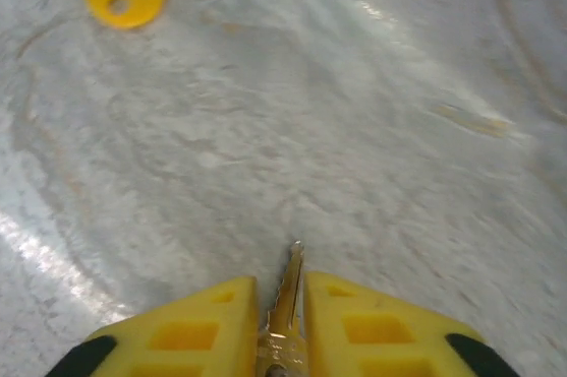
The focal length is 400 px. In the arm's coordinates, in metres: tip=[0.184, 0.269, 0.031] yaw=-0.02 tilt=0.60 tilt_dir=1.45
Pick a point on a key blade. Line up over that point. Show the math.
Key blade: at (283, 318)
Where the gripper would land: (277, 282)
Offset right in the image: about 0.001 m
Offset up in the image: about -0.009 m
Image right, in the arm's axes = (cos(yaw), sin(yaw)) = (cos(-0.02), sin(-0.02)) = (1.000, -0.020)
Image up, in the arm's axes = (-sin(yaw), cos(yaw)) = (0.020, 1.000)
Move = offset right * image right + offset up * image up = 0.001 * (1.000, -0.020) + (-0.009) * (0.020, 1.000) = (0.001, -0.009) m
Target = tip + move = (0.184, 0.269) + (0.001, -0.009) = (0.185, 0.260) m
Length of the move = sqrt(0.001^2 + (-0.009)^2) = 0.009 m
Lined up before moving (within 0.02 m)? 0.009 < 0.02, so yes
